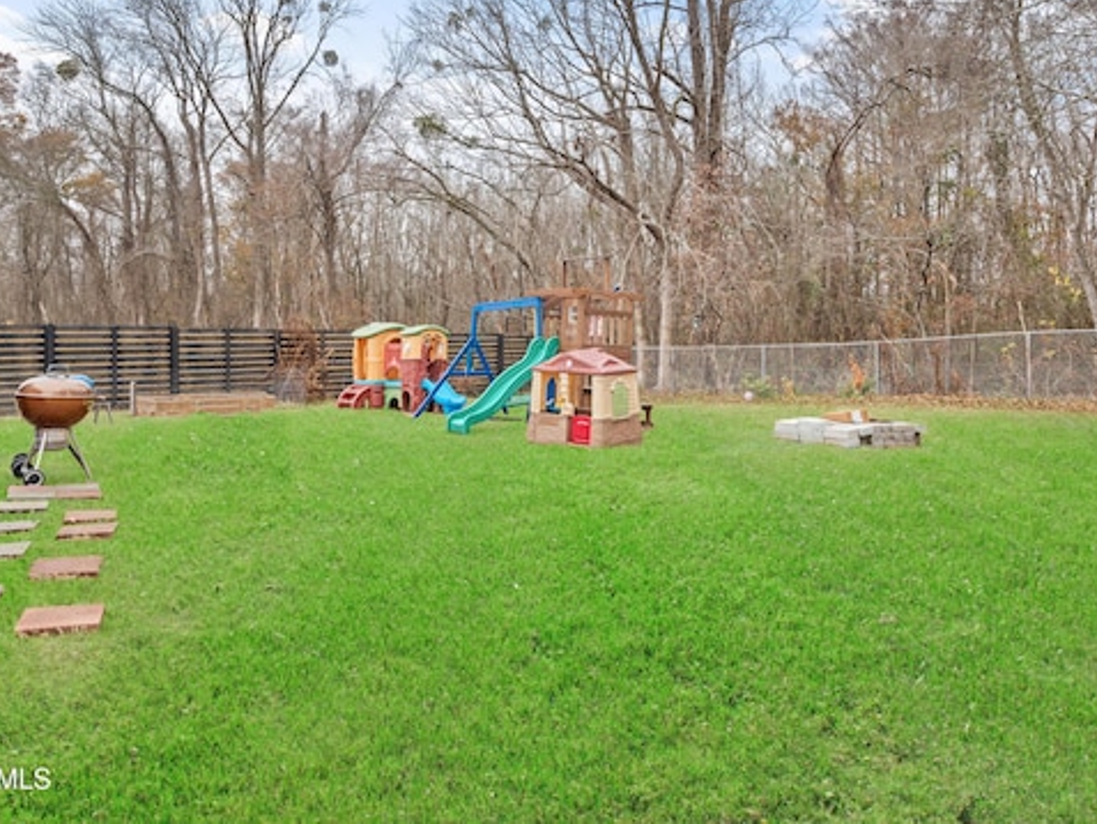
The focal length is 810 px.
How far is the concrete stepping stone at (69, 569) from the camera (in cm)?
439.8
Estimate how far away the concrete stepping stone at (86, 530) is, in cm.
514.3
